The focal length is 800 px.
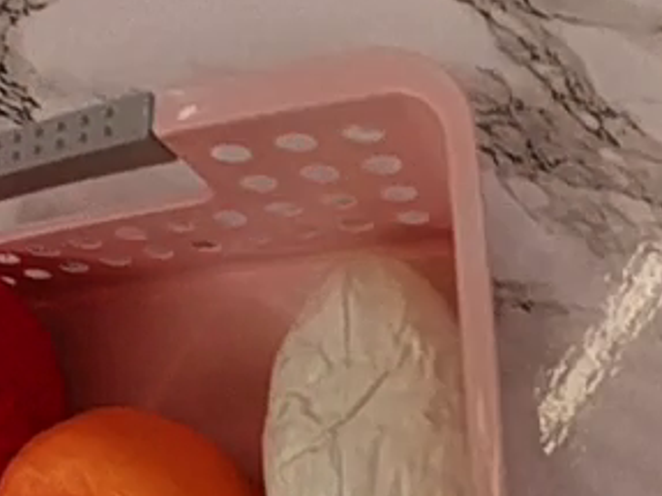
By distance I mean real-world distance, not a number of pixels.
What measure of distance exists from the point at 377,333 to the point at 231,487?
0.165ft

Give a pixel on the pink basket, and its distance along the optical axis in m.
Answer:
(483, 492), 0.124 m

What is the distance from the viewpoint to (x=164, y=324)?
0.24 meters

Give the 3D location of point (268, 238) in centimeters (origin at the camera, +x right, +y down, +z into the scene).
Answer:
(-1.7, -0.3, 21.5)

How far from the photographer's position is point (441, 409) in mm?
167

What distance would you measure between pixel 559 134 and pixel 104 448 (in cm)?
15.0

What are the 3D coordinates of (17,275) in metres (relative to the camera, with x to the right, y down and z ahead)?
(-0.097, 0.007, 0.234)

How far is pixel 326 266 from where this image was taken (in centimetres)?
22.8

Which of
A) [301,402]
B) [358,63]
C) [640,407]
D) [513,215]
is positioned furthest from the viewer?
[513,215]

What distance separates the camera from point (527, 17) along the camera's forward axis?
237 millimetres

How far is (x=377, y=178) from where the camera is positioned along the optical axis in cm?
18.1

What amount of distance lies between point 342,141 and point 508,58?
3.70 inches

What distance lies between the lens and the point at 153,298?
24.3 centimetres

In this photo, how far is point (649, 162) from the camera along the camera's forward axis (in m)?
0.21

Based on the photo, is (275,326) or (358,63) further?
(275,326)

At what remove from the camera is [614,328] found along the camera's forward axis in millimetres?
203

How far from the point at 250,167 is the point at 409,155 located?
35 mm

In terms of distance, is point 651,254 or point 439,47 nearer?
point 651,254
